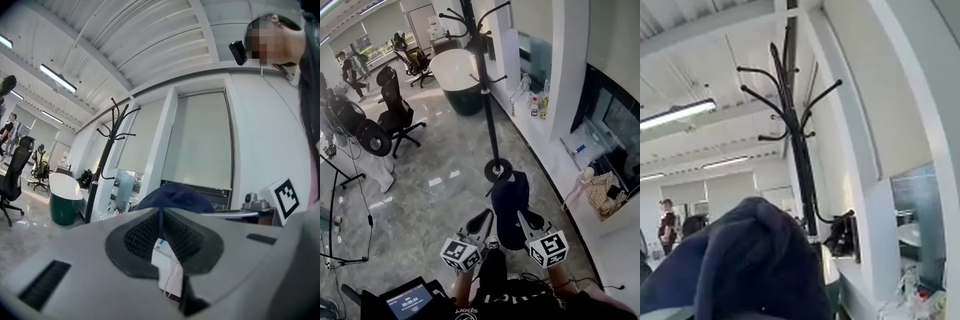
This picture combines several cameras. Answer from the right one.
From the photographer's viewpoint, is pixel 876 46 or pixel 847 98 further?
pixel 847 98

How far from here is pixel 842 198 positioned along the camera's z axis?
2.674 m

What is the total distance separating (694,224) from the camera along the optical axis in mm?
1622

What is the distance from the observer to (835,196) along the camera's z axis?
9.772 ft

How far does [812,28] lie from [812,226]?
5.394ft

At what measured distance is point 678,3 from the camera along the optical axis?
5.591 feet

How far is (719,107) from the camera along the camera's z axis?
3777 mm

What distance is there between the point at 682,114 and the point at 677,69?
0.603 meters

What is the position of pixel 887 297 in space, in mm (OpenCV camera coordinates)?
(633, 854, 1451)

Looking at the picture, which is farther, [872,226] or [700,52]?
[700,52]

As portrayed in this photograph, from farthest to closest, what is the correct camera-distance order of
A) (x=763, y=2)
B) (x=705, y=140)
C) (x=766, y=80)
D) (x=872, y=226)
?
(x=705, y=140), (x=766, y=80), (x=763, y=2), (x=872, y=226)

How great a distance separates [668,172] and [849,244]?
337.3cm

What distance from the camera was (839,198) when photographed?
2792 millimetres

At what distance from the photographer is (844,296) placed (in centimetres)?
209.3

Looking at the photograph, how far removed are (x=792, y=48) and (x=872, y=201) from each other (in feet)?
6.124

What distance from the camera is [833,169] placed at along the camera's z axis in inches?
113.02

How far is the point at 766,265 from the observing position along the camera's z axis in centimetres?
11.0

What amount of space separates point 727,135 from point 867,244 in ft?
11.364

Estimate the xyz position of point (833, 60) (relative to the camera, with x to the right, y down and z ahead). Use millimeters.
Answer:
(276, -728, 1793)

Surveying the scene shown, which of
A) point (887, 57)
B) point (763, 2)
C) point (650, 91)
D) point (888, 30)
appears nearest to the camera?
point (888, 30)

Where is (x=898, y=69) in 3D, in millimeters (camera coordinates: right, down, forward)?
(489, -430, 1177)

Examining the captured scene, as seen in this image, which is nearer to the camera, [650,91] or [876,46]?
[876,46]

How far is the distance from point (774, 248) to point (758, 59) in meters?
3.094
